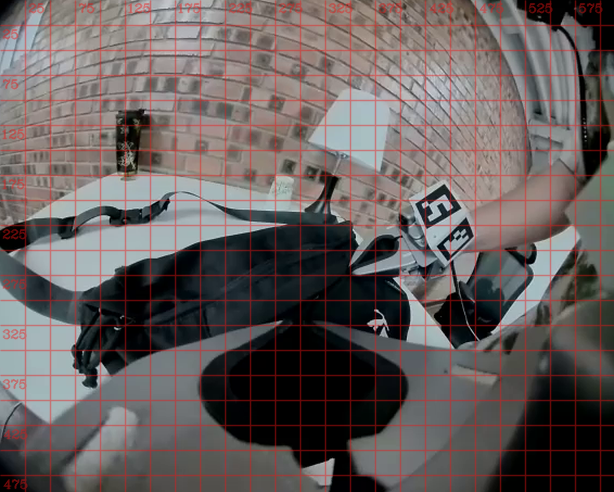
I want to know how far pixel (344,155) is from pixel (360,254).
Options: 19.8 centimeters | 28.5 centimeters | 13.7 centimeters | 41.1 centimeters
28.5 centimeters
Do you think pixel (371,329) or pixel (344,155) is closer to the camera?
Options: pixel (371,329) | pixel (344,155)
pixel (371,329)
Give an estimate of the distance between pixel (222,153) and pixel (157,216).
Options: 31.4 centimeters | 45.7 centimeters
31.4 centimeters
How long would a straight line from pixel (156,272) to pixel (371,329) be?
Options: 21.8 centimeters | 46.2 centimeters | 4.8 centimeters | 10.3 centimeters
21.8 centimeters
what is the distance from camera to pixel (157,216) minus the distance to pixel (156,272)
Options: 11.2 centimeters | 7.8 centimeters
11.2 centimeters
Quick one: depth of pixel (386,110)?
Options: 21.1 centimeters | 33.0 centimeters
33.0 centimeters
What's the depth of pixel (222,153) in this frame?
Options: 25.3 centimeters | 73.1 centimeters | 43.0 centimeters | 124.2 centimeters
43.0 centimeters
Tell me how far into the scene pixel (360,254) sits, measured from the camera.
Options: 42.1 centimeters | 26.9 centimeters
26.9 centimeters
